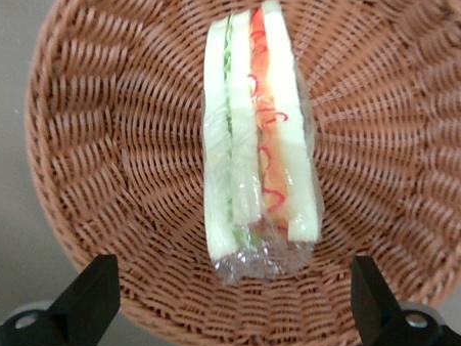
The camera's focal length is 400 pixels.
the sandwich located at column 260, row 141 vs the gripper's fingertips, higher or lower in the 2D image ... Higher
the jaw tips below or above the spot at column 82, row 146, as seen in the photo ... Below
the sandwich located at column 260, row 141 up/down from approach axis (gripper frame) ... Up 4.6 centimeters
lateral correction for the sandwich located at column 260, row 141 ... Right 0.9 centimeters
